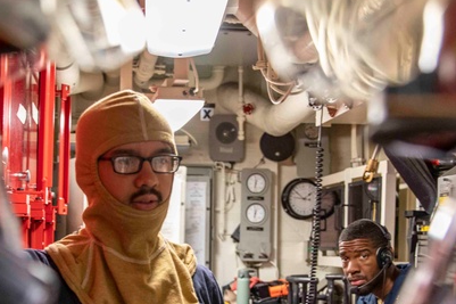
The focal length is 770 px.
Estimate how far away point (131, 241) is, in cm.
132.7
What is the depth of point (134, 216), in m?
1.31
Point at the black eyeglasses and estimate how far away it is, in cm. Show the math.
Position in the image: (138, 163)
Opposite edges: (97, 158), (182, 161)
Size in pixels = sqrt((182 - 97)^2 + (161 - 158)^2) = 85 px
Physical size ≈ 14.6 cm
Depth = focal length * physical size / size in pixels = 770 * 14.6 / 85 = 132.3 cm
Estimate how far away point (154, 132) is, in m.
1.34
